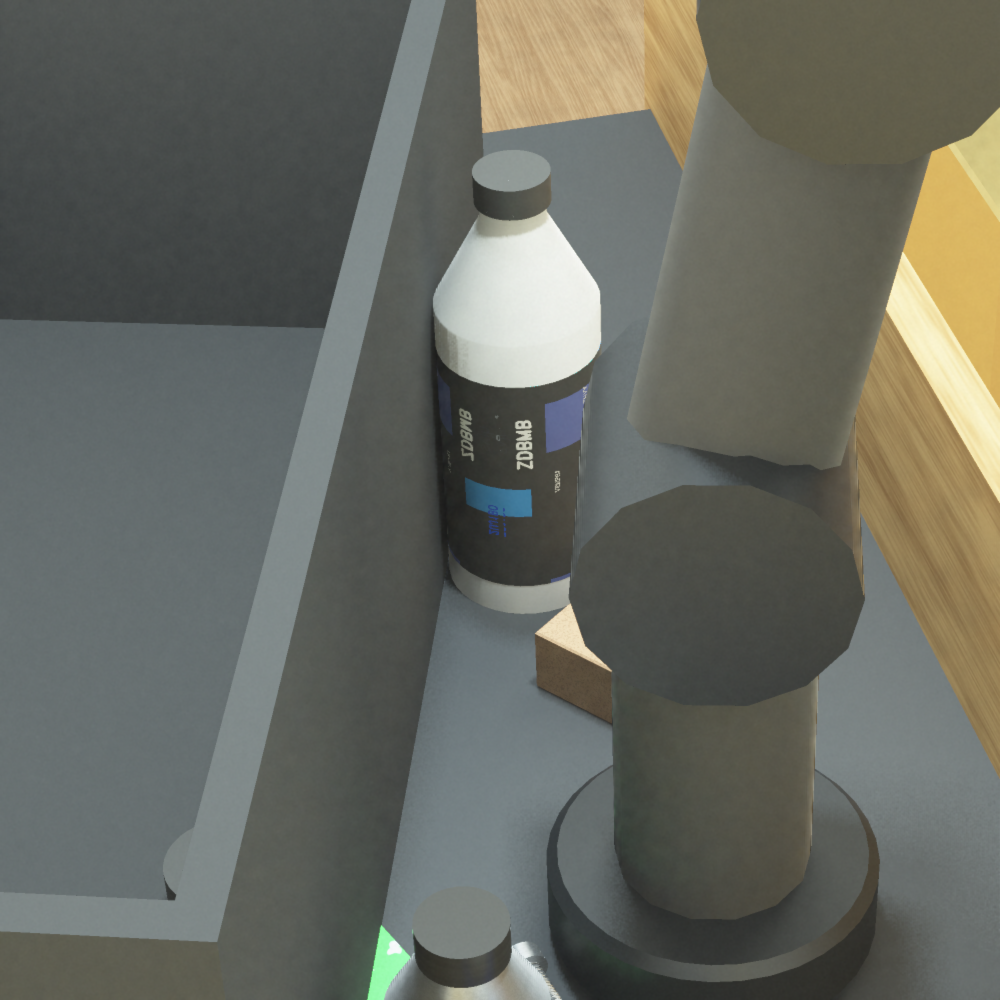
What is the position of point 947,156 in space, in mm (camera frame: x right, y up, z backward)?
(389, 299, -2418)

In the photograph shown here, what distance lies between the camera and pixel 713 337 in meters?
0.819

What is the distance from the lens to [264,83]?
4.054 feet

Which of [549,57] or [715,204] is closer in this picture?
[715,204]

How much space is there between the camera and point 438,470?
44.83 inches

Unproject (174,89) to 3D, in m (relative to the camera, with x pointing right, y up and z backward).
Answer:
(-0.145, 0.183, -1.242)

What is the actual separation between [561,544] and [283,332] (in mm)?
242

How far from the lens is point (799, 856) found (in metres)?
0.969

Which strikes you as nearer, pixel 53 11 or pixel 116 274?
pixel 53 11

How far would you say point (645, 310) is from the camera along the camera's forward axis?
1322 mm

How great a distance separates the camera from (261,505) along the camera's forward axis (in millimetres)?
1211

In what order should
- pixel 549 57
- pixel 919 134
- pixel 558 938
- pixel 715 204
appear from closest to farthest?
pixel 919 134 < pixel 715 204 < pixel 558 938 < pixel 549 57

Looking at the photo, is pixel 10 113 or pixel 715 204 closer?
pixel 715 204

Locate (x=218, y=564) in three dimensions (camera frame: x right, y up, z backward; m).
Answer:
(-0.119, -0.027, -1.180)

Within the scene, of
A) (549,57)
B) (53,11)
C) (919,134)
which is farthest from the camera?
(549,57)

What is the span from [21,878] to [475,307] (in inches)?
10.86

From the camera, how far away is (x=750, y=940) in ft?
3.143

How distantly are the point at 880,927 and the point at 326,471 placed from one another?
287 mm

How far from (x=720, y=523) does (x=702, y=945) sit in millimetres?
188

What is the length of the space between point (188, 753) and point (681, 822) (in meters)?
0.236

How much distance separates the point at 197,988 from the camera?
0.729 meters

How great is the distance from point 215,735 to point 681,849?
23.0 cm

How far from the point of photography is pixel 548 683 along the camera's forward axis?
111.0 centimetres
